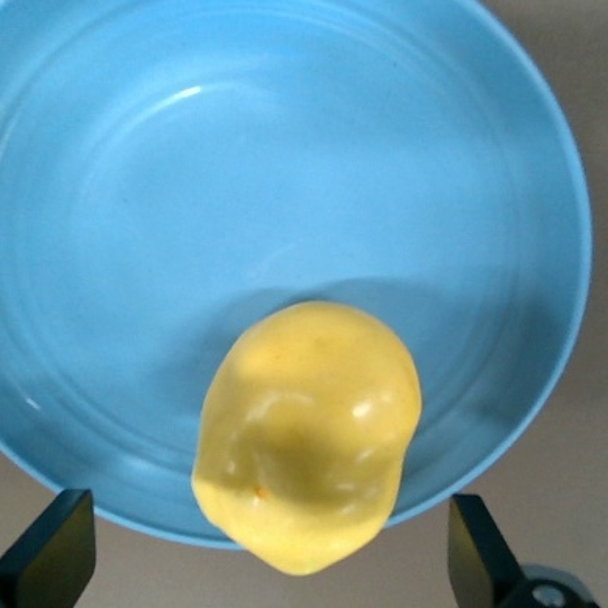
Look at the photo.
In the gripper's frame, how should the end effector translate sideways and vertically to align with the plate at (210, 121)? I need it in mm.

Left by 20 mm and up by 106 mm.

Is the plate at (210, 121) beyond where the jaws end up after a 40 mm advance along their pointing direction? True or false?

False.

